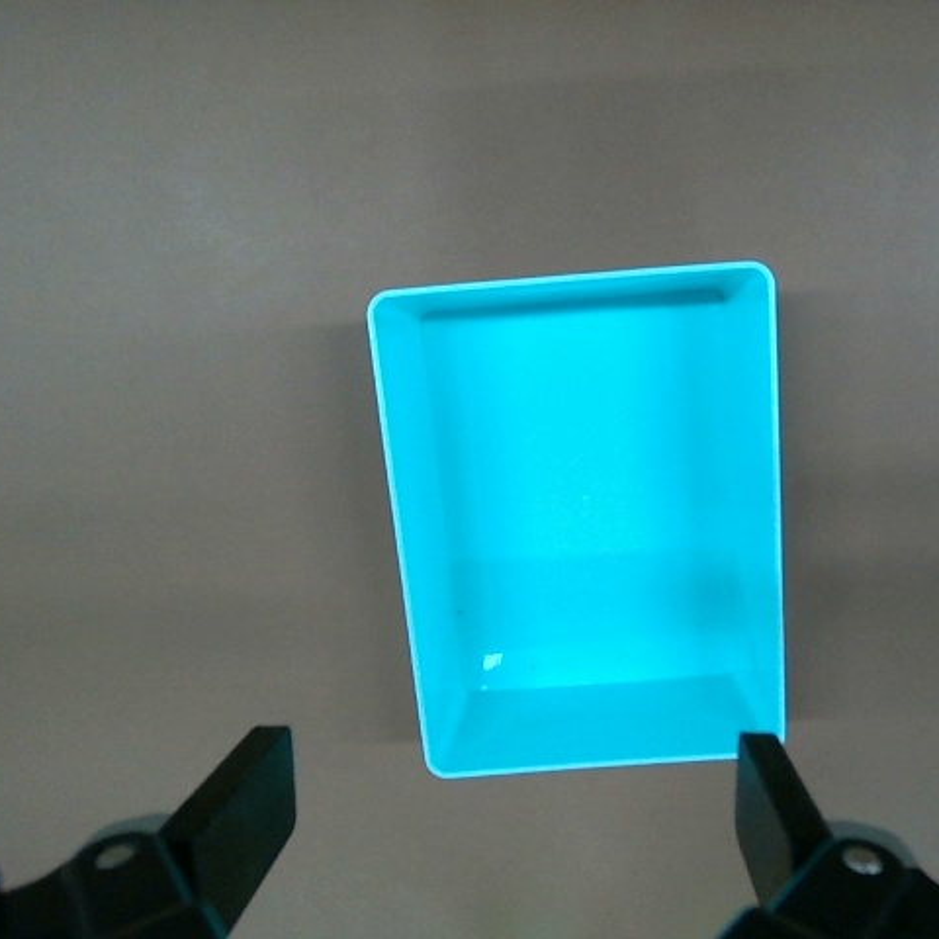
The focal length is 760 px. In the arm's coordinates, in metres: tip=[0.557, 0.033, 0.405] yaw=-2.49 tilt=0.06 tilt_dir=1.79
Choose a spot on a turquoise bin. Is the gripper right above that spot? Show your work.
Turquoise bin: pixel (578, 421)
Spot straight below the gripper: (565, 461)
Offset right in the image ~ 0.010 m
Offset up in the image ~ 0.029 m
Image right, in the arm's axes = (cos(yaw), sin(yaw)) = (cos(-2.49), sin(-2.49)) = (-0.795, -0.606)
Image up, in the arm's axes = (-sin(yaw), cos(yaw)) = (0.606, -0.795)
Move = offset right * image right + offset up * image up = 0.010 * (-0.795, -0.606) + 0.029 * (0.606, -0.795) = (0.010, -0.029) m
Goal = tip + move = (0.557, 0.033) + (0.010, -0.029) = (0.567, 0.004) m
Length of the move = sqrt(0.010**2 + (-0.029)**2) = 0.031 m
Lined up (within 0.02 m)? 0.031 >= 0.02, so no
